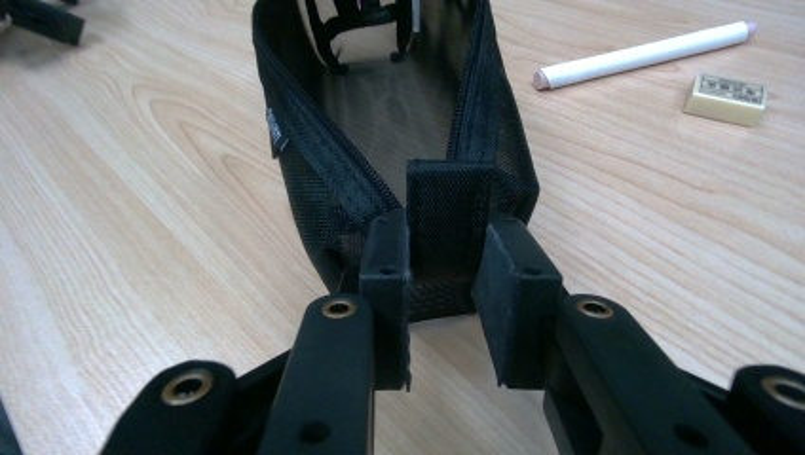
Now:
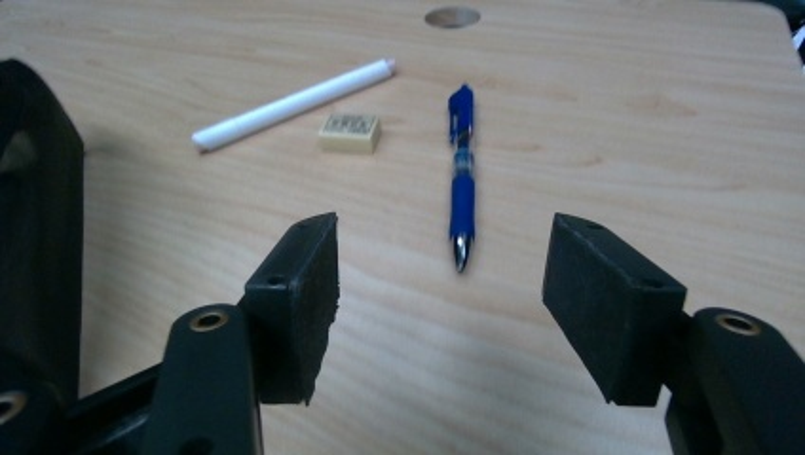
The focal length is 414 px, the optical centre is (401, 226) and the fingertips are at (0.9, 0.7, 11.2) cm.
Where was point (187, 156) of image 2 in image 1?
[524, 90]
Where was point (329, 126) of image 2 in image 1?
[704, 87]
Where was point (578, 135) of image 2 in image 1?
out of view
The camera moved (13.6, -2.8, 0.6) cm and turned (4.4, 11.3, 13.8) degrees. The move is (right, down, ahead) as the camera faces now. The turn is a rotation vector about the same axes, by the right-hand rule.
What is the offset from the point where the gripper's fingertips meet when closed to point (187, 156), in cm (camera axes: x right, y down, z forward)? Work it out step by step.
Same point in image 1: (524, 90)
Lens distortion: small
With the camera's turn undone = (524, 90) rotated by (-4.4, -11.3, -13.8) degrees = (408, 113)
Disparity in x = 408 - 187 = 221 px
Pixels from centre = 408 - 401 = 7 px
Depth = (focal length * move right - pixels from centre * move ahead) / disparity = (414 * 13.6 - 7 * 0.6) / 221 = (5630.4 - 4.2) / 221 = 5626.2 / 221 = 25.5 cm
Right of the camera = (x - centre x) * depth / focal length = (187 - 401) * 25.5 / 414 = -13.2 cm
Down from the camera = (y - centre y) * depth / focal length = (156 - 226) * 25.5 / 414 = -4.3 cm
Offset = (right, down, depth) - fingertips = (-13.2, -4.3, 25.5) - (0.9, 0.7, 11.2) = (-14.1, -5.0, 14.3) cm
Would closing now pinch that exact spot? no
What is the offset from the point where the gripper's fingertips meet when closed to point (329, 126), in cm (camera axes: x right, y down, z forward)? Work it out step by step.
Same point in image 1: (704, 87)
Lens distortion: small
With the camera's turn undone = (704, 87) rotated by (-4.4, -11.3, -13.8) degrees = (557, 83)
Disparity in x = 557 - 329 = 228 px
Pixels from centre = 557 - 401 = 156 px
Depth = (focal length * move right - pixels from centre * move ahead) / disparity = (414 * 13.6 - 156 * 0.6) / 228 = (5630.4 - 93.6) / 228 = 5536.8 / 228 = 24.3 cm
Right of the camera = (x - centre x) * depth / focal length = (329 - 401) * 24.3 / 414 = -4.2 cm
Down from the camera = (y - centre y) * depth / focal length = (126 - 226) * 24.3 / 414 = -5.9 cm
Offset = (right, down, depth) - fingertips = (-4.2, -5.9, 24.3) - (0.9, 0.7, 11.2) = (-5.1, -6.6, 13.1) cm
Would closing now pinch that exact spot? no
